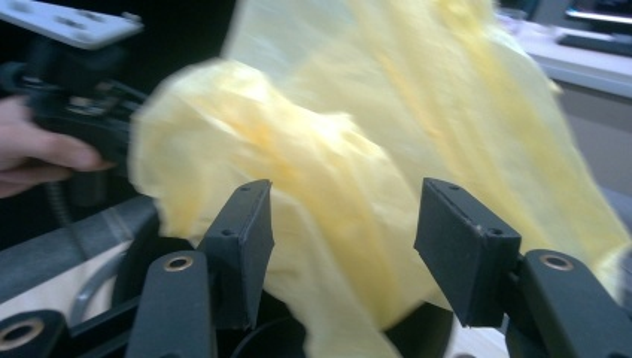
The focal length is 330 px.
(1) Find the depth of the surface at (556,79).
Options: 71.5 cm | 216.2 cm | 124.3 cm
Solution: 124.3 cm
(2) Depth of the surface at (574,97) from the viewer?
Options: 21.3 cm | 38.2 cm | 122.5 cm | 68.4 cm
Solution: 122.5 cm
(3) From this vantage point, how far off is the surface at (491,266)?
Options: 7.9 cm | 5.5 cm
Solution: 7.9 cm
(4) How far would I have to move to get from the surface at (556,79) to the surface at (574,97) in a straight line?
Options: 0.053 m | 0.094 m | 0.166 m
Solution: 0.094 m
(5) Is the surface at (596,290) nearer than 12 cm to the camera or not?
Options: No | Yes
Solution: Yes
